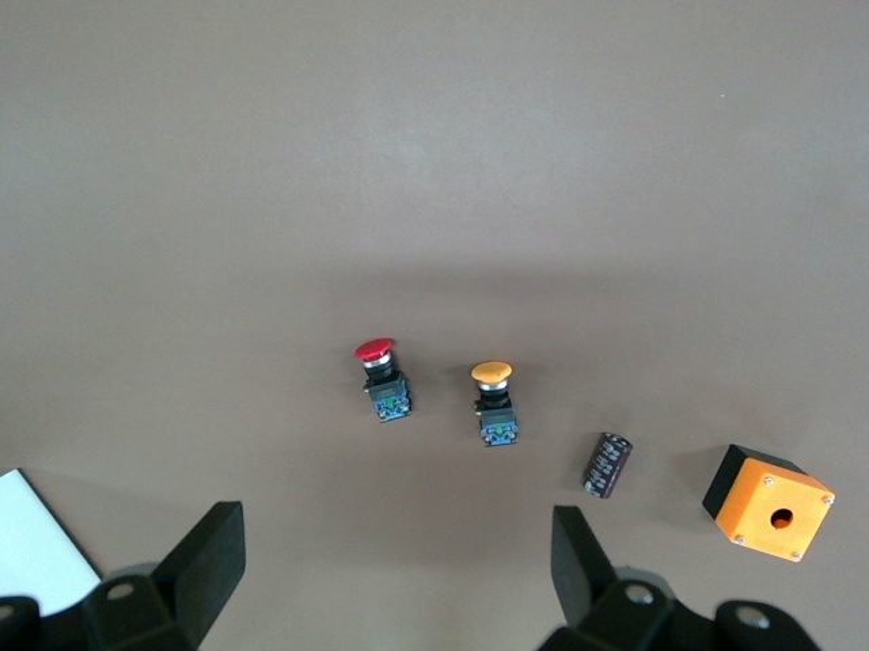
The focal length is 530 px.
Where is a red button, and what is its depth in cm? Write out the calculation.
Pixel: (375, 349)
Opposite edges: (355, 357), (392, 343)
Size in the image = √((392 - 355)² + (357 - 343)²) = 40 px
Real size ≈ 3.8 cm
Distance from the camera = focal length · real size / size in the image = 530 · 3.8 / 40 = 50.4 cm
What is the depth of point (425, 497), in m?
0.57
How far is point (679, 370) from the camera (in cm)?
52.7
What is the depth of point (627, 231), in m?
0.50
